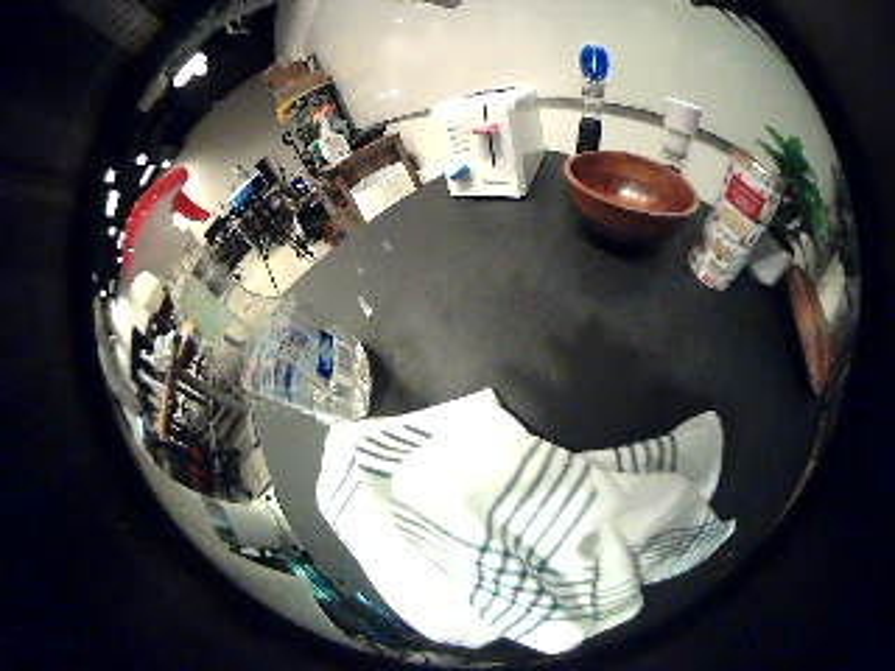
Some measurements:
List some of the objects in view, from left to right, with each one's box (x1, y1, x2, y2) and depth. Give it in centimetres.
clear plastic container: [241, 310, 372, 422]; 12.7 cm
white toaster: [434, 87, 543, 199]; 29.3 cm
brown wooden bowl: [565, 151, 699, 243]; 28.6 cm

